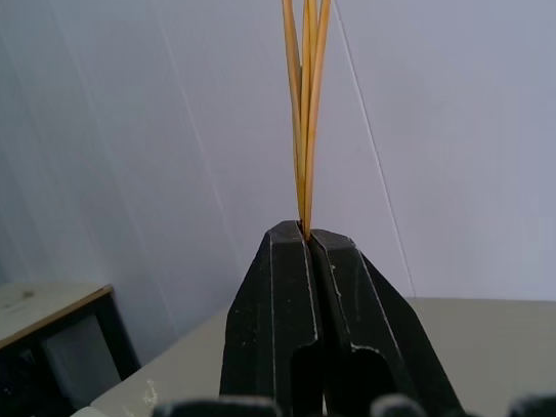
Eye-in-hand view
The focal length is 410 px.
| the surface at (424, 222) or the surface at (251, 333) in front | the surface at (251, 333) |
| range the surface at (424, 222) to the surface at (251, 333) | 58.6 cm |
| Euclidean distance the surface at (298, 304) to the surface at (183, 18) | 79.6 cm |
